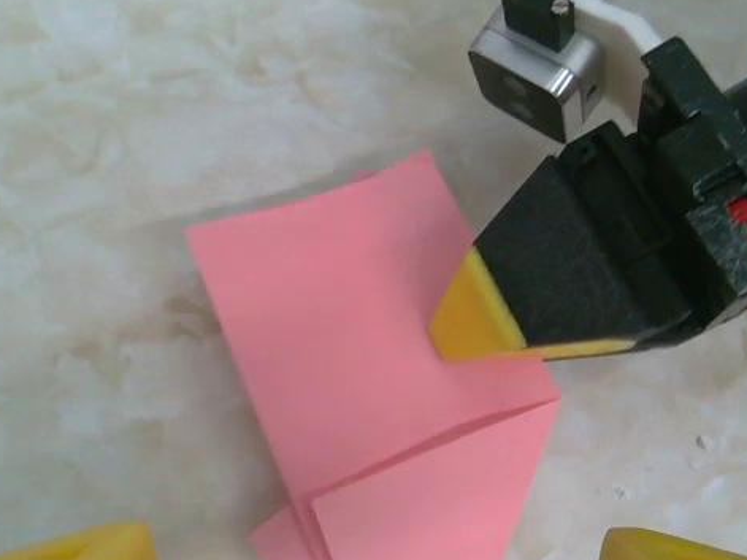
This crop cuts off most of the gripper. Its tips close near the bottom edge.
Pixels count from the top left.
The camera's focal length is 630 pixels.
Verify: TCP axis passes within 5 centimetres of the paper at (325, 283). Return a boolean. true
Find the distance between the paper at (325, 283) and the camera. Give it in centimeters. A rough figure will do. Leave out the unit. 23
